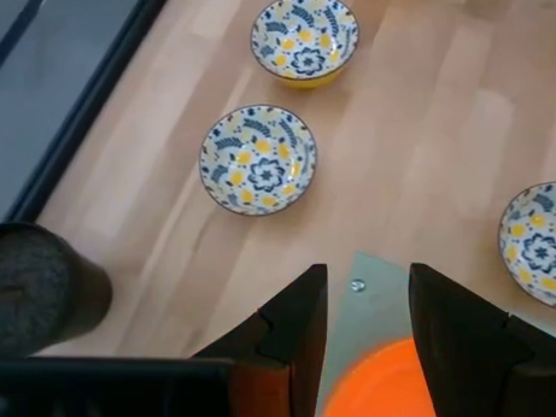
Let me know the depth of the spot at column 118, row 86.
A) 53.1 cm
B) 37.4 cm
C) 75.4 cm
A
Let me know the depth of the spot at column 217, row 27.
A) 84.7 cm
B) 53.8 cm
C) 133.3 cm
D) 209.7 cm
B
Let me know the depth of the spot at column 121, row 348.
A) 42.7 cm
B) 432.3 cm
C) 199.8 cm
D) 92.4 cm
A
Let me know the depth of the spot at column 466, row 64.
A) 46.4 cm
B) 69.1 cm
A
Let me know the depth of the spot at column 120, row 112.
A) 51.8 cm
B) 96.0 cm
A
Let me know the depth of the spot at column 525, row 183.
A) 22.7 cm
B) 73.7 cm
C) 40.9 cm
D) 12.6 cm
C
